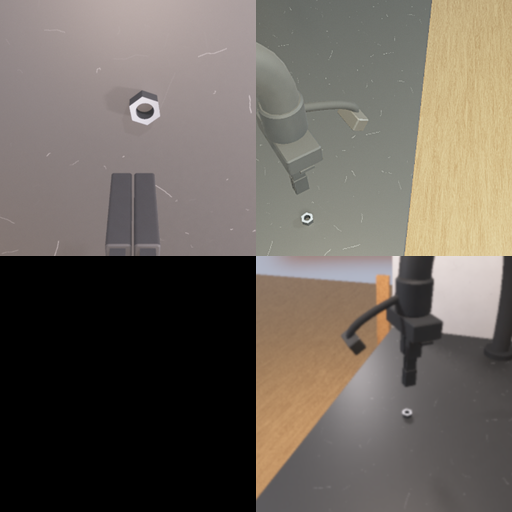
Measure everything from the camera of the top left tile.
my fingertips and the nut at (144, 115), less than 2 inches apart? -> Nope
